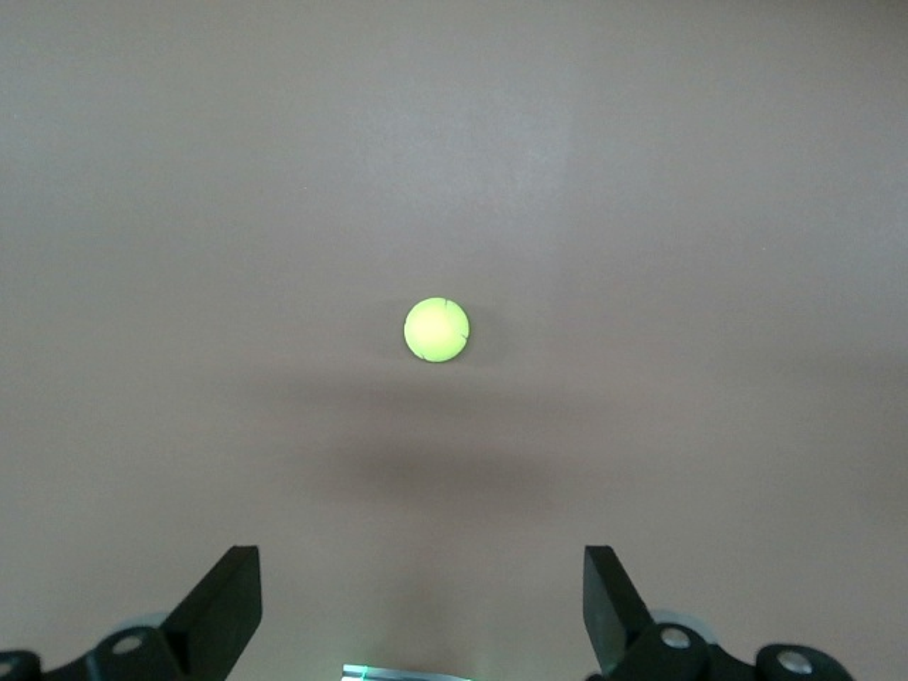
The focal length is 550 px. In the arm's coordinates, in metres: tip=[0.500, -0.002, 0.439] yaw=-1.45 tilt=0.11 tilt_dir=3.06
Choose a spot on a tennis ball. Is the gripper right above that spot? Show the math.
Tennis ball: pixel (436, 327)
Spot straight below the gripper: (457, 328)
Error right in the image: about -0.021 m
Error up in the image: about 0.003 m
Image right, in the arm's axes = (cos(yaw), sin(yaw)) = (cos(-1.45), sin(-1.45)) = (0.121, -0.993)
Image up, in the arm's axes = (-sin(yaw), cos(yaw)) = (0.993, 0.121)
Move = error right * image right + error up * image up = -0.021 * (0.121, -0.993) + 0.003 * (0.993, 0.121) = (0.000, 0.021) m
Target = tip + move = (0.500, -0.002) + (0.000, 0.021) = (0.500, 0.019) m
Length of the move = sqrt(0.000^2 + 0.021^2) = 0.021 m
Lined up (within 0.02 m)? 0.021 >= 0.02, so no
